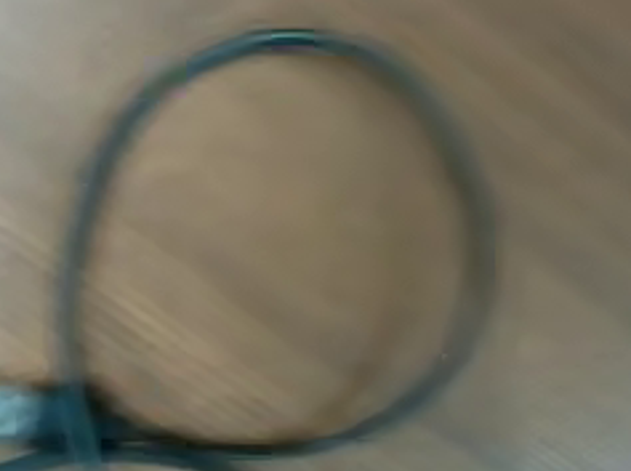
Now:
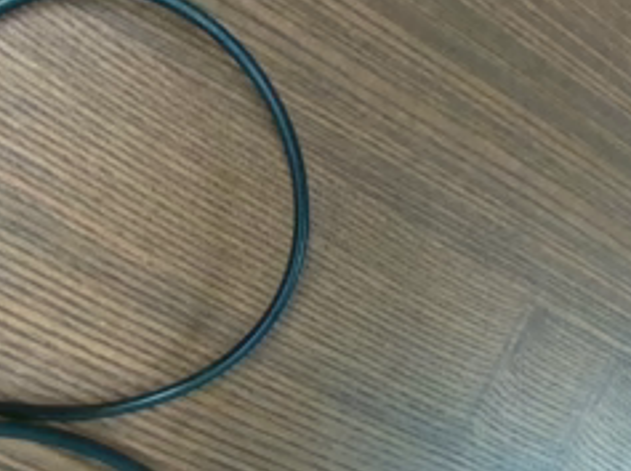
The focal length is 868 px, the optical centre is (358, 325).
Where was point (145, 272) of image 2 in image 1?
[323, 320]
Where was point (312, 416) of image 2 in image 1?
out of view
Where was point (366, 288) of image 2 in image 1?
[531, 356]
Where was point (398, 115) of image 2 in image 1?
[581, 188]
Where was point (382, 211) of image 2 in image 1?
[555, 281]
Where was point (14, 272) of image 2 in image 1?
[202, 308]
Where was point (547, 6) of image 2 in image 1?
out of view
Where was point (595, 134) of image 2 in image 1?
out of view
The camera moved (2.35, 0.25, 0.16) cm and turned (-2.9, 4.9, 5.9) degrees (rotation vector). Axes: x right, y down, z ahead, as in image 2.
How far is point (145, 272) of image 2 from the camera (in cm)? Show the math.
Same point in image 1: (323, 320)
Lens distortion: small
Without the rotation = (323, 320) rotated by (2.9, -4.9, -5.9) degrees = (246, 283)
Disparity in x = 246 - 145 = 101 px
Pixels from centre = 246 - 358 = -112 px
Depth = (focal length * move right - pixels from centre * move ahead) / disparity = (868 * 2.35 - (-112) * 0.16) / 101 = (2039.8 - (-17.92)) / 101 = 2057.72 / 101 = 20.4 cm
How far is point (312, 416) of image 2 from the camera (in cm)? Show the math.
Same point in image 1: out of view, so can't triangulate
Depth ≈ 22.8 cm
